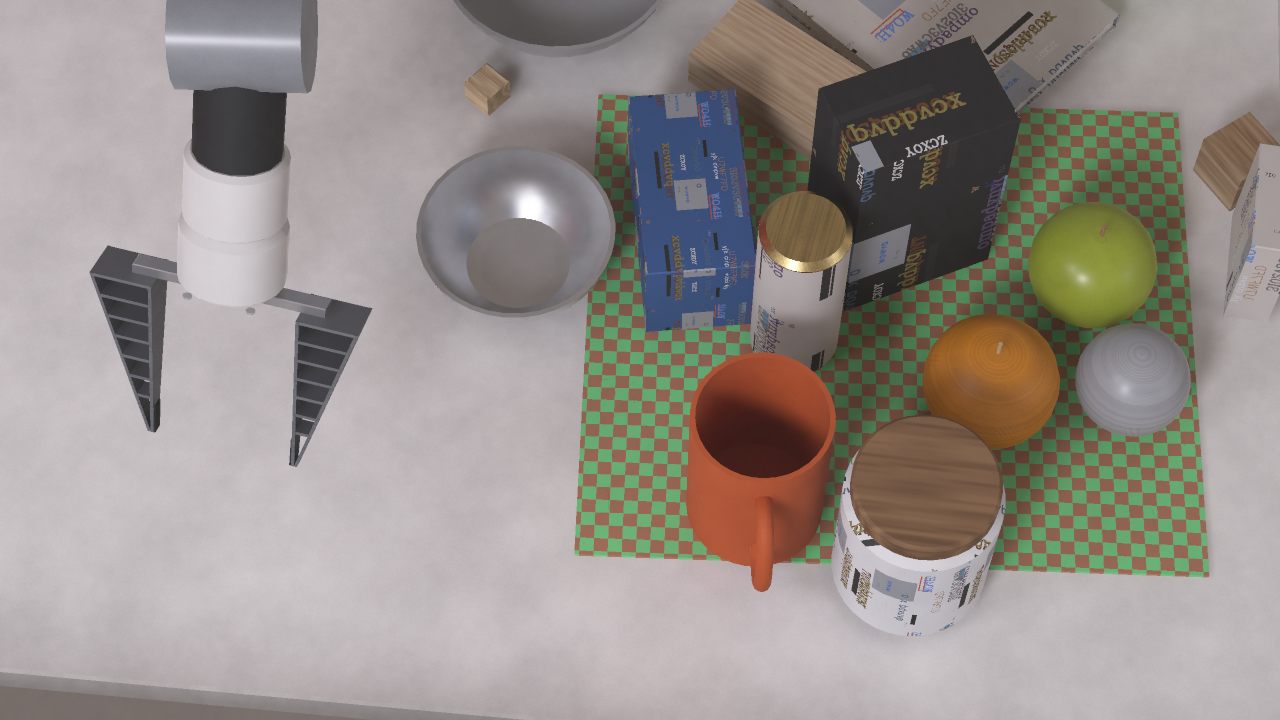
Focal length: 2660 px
Operator: Find the distance between the block at (487, 89) and the box at (1256, 241). Measure in meters.
Robot: The straight-line distance between the block at (487, 89) and the box at (1256, 241) is 0.48 metres.
Operator: How far off is the ball at (1132, 379) from whoever took this picture? Measure in meters.
Robot: From the viewpoint of this photo, the ball at (1132, 379) is 1.53 metres away.
Operator: how much further back is the block at (487, 89) compared to the jar at (917, 525)
Measure in meters.
Robot: Relative to the camera, the block at (487, 89) is deeper than the jar at (917, 525) by 0.25 metres.
Operator: What is the distance between the camera and the box at (1256, 241)? Measure in meters.
Robot: The box at (1256, 241) sits 1.55 metres from the camera.
Operator: Between the ball at (1132, 379) and the jar at (917, 525), how far is it? Measure in meters.
Robot: The ball at (1132, 379) lies at a distance from the jar at (917, 525) of about 0.19 metres.
Operator: Taking 4 metres as the threshold, is pixel (249, 319) beyond it from the camera? Return a boolean.
Robot: false
Operator: Give me the depth of pixel (940, 582). Measure in meters.
Robot: Pixel (940, 582) lies at roughly 1.45 metres from the camera.
Operator: Camera distance of pixel (1229, 592)? Measure in meters.
Robot: Pixel (1229, 592) sits 1.54 metres from the camera.
